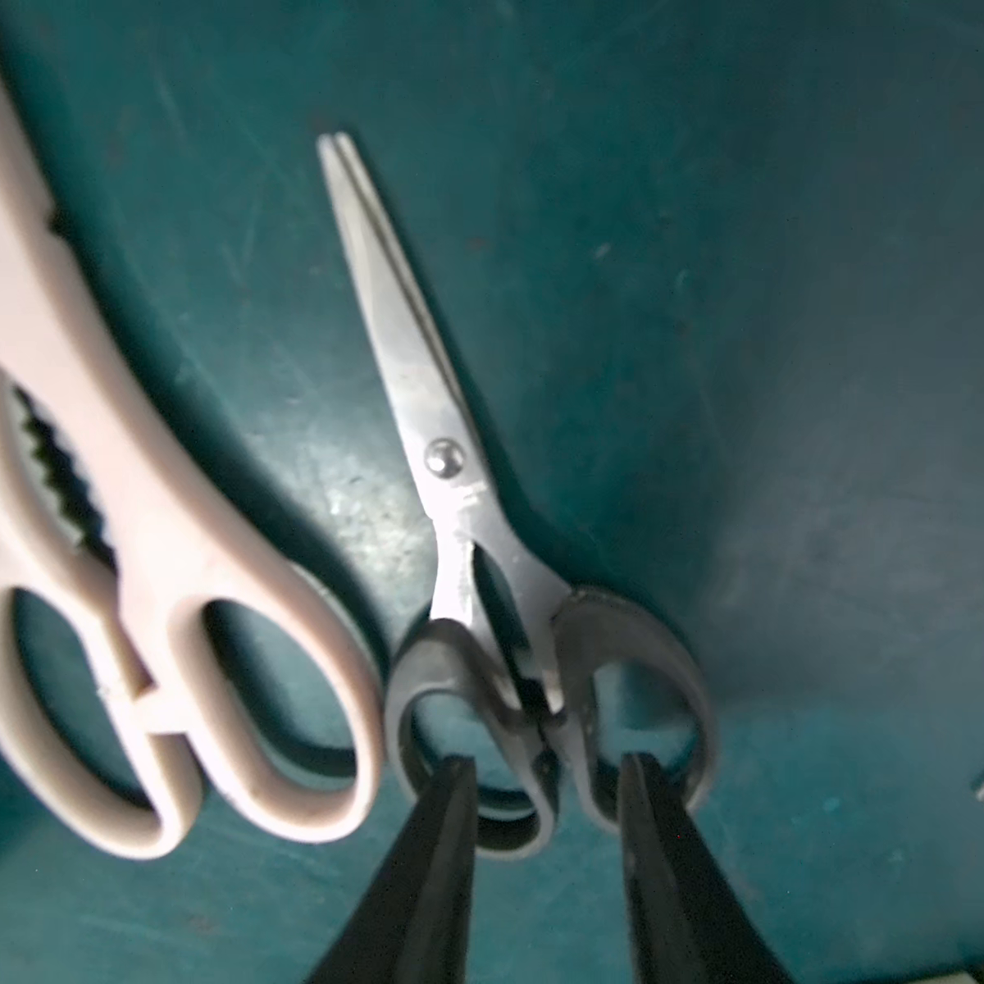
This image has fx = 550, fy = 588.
Operator: How far must the jaws travel forward to reach the level of the pale pink-handled scissors at pixel (69, 382)?
Robot: 1.1cm
Operator: With depth held fixed, what translation aligns the gripper with the pale pink-handled scissors at pixel (69, 382)?
Robot: left 6.6cm, up 6.6cm
